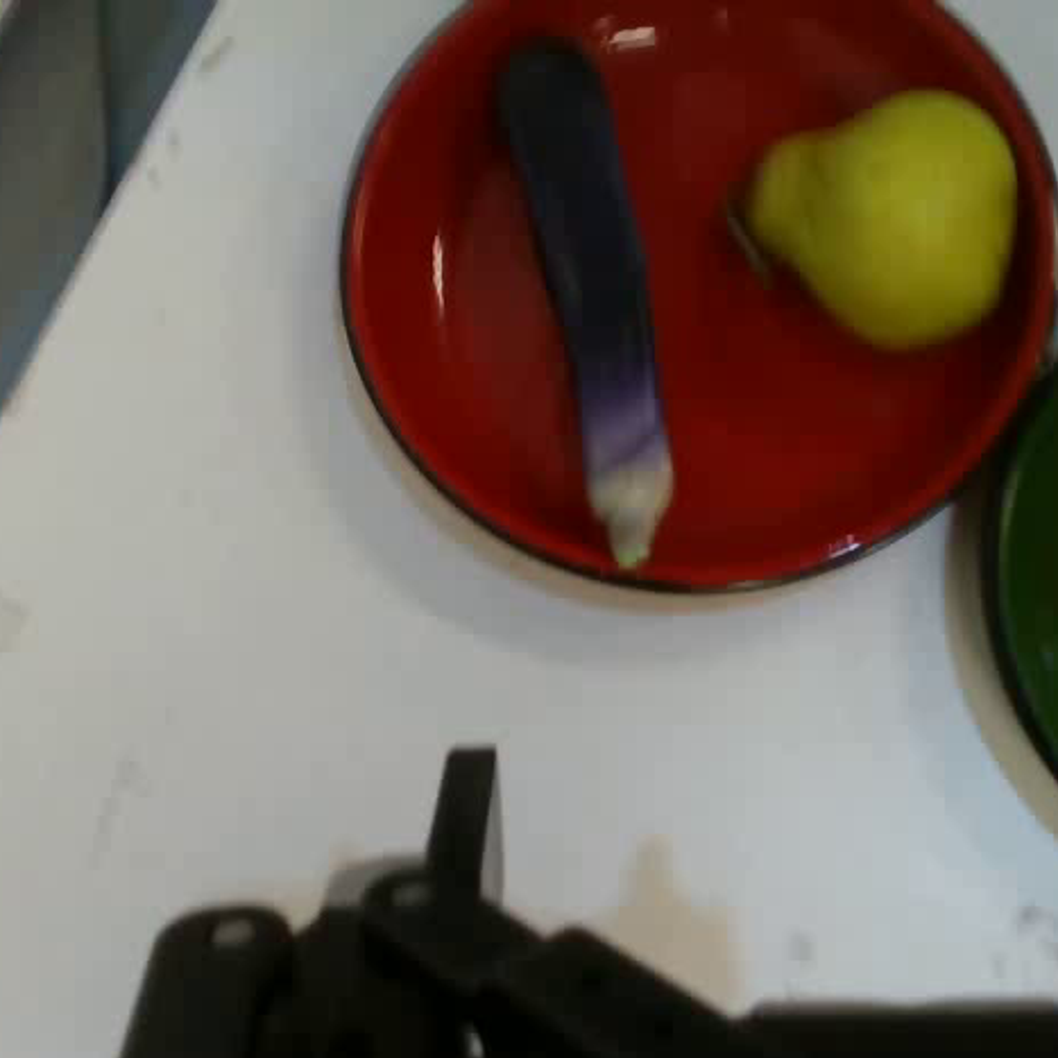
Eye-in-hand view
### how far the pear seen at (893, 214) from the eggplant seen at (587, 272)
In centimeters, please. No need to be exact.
10 cm

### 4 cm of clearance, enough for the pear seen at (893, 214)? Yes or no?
no

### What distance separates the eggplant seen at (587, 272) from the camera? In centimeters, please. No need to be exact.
47 cm

